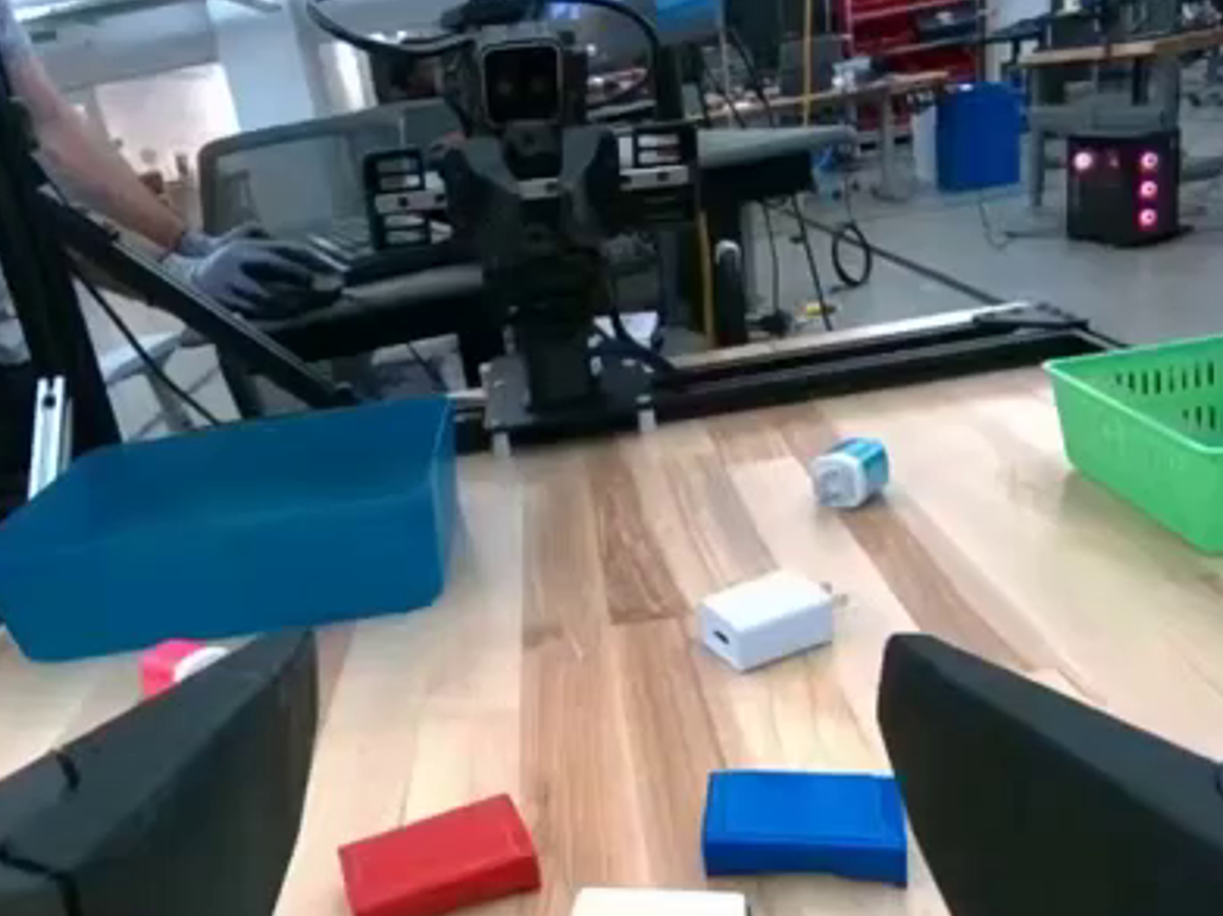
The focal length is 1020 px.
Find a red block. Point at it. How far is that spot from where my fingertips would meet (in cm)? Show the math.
Where the fingertips would meet: pixel (606, 672), depth ≈ 10.9 cm
Red block: pixel (448, 864), depth ≈ 32.9 cm
Forward = object depth − fingertip depth = 32.9 − 10.9 = 22.0 cm
Right of the fingertips ≈ -3.0 cm
Down from the fingertips ≈ 10.0 cm
Straight-line distance = √(forward² + right² + down²) = √(22.0² + (-3.0)² + 10.0²) = 24.4 cm
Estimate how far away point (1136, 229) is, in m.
3.78
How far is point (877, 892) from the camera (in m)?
0.31
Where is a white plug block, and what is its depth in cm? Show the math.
Location: (767, 620)
Edges: (704, 641), (831, 597)
Size in the image = √((831 − 704)² + (641 − 597)²) = 134 px
Real size ≈ 5.7 cm
Depth = focal length × real size / size in the image = 1020 × 5.7 / 134 = 43.4 cm
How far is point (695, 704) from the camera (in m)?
0.42
